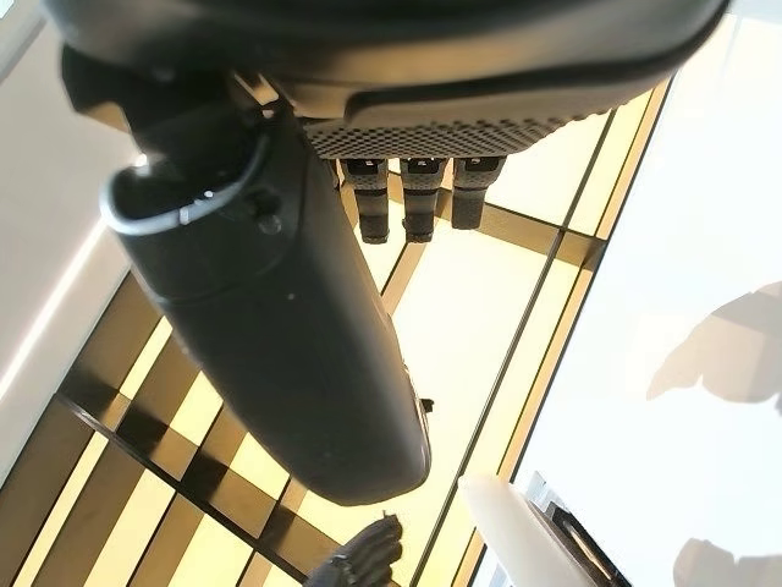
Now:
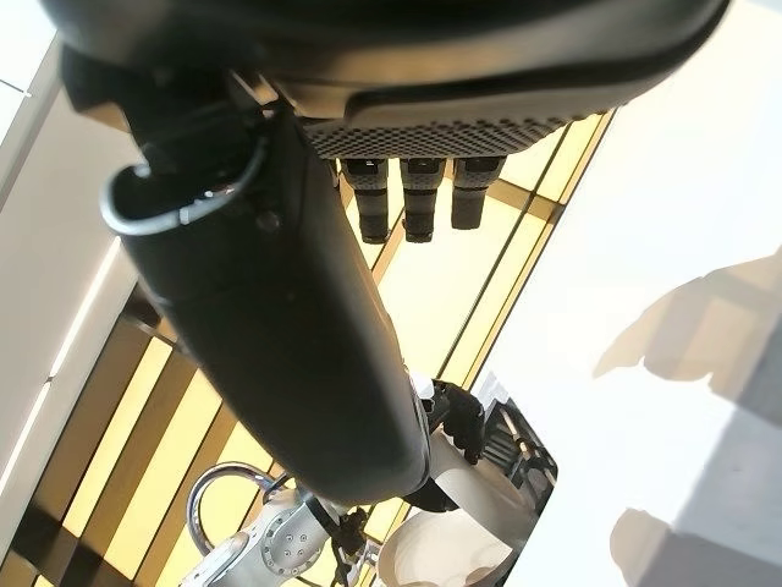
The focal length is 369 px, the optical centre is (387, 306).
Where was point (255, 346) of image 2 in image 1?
on the gripper
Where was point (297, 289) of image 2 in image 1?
on the gripper
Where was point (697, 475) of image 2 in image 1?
out of view
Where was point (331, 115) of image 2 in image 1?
on the gripper
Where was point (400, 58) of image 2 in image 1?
on the gripper
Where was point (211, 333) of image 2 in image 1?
on the gripper
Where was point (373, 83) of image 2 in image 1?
on the gripper
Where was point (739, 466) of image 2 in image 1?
out of view
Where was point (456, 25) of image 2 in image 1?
on the gripper
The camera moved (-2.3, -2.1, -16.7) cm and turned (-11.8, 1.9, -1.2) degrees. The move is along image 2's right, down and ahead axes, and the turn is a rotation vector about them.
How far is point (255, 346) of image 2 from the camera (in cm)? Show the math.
Same point in image 1: it moves with the camera, so can't triangulate
Depth ≈ 5.5 cm
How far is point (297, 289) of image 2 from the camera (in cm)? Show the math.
Same point in image 1: it moves with the camera, so can't triangulate
Depth ≈ 5.2 cm
